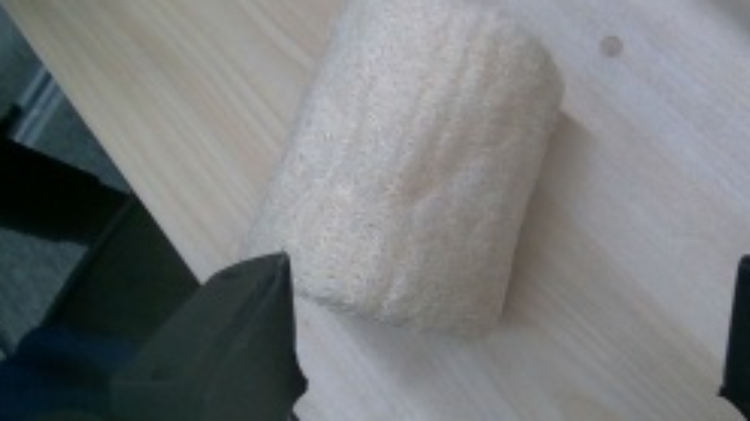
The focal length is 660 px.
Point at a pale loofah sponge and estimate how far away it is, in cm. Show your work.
Position in the image: (397, 198)
Edge pixels: (359, 312), (481, 8)
Apparent size = √((481 − 359)² + (312 − 8)²) = 328 px
Actual size ≈ 7.2 cm
Distance from the camera = focal length × actual size ÷ apparent size = 660 × 7.2 ÷ 328 = 14.5 cm
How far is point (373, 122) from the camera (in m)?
0.144
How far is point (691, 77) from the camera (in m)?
0.176
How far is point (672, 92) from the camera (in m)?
0.177
